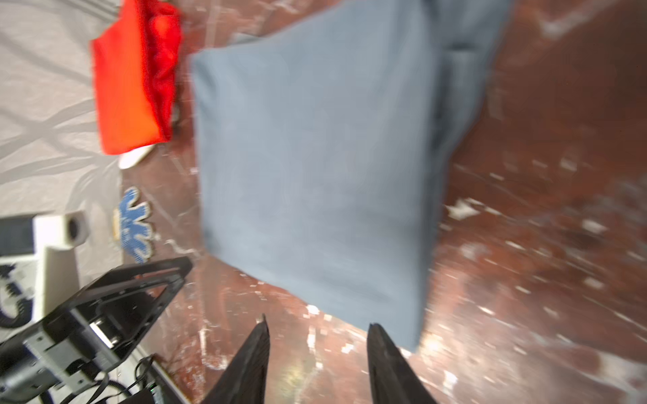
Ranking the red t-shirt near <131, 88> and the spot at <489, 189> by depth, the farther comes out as the red t-shirt near <131, 88>.
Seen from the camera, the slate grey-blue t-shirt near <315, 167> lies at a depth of 18 centimeters.
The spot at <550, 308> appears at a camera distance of 11 centimeters.
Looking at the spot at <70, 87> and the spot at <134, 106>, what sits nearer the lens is the spot at <134, 106>.
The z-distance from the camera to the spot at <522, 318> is 12 centimeters.
